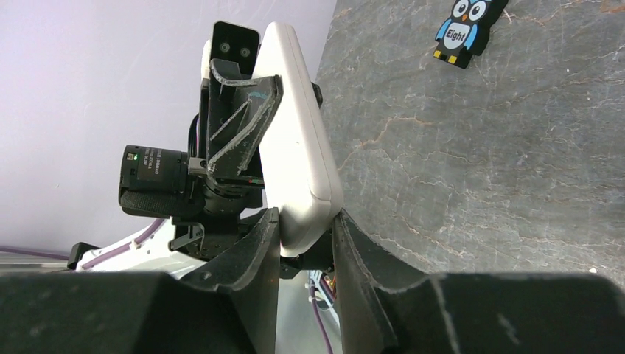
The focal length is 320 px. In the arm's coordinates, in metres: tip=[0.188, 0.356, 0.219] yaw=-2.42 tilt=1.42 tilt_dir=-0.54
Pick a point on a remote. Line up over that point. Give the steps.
Remote: pixel (295, 147)
Going straight down, the gripper lands at: (551, 242)
Offset right in the image ≈ 0.013 m, ignoring height (the point only appears left of the landing spot because of the viewpoint)
Offset up in the image ≈ 0.026 m
Image right, in the arm's axes = (cos(yaw), sin(yaw)) = (cos(-2.42), sin(-2.42)) = (-0.751, -0.661)
Image up, in the arm's axes = (-sin(yaw), cos(yaw)) = (0.661, -0.751)
Move = offset right × image right + offset up × image up = 0.013 × (-0.751, -0.661) + 0.026 × (0.661, -0.751) = (0.007, -0.028) m
Target = tip + move = (0.188, 0.356) + (0.007, -0.028) = (0.195, 0.328) m
Distance to move = √(0.007² + (-0.028)²) = 0.029 m
Lined up before the move (within 0.02 m)? 0.029 ≥ 0.02, so no
